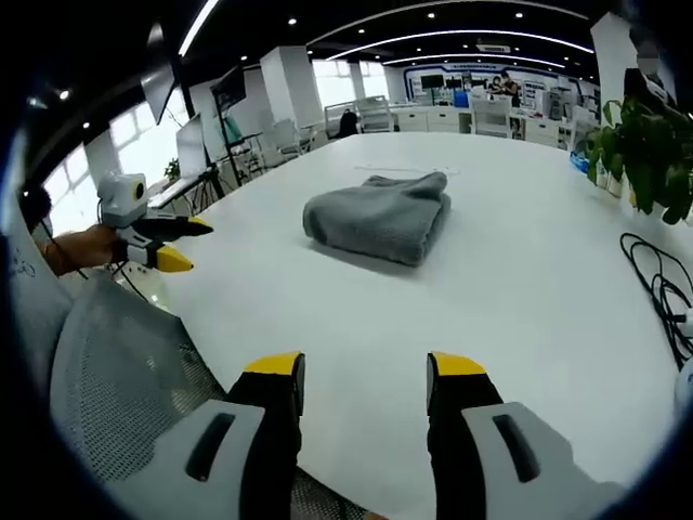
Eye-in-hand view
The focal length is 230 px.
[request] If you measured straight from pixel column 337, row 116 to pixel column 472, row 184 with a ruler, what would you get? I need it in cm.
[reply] 300.8 cm
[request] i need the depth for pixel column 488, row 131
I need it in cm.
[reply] 201.5 cm
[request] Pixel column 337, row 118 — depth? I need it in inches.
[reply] 110.5 in
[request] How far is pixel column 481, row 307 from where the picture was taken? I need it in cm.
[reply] 20.4 cm
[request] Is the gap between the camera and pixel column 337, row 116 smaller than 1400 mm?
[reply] No
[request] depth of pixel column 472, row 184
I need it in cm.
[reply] 42.6 cm
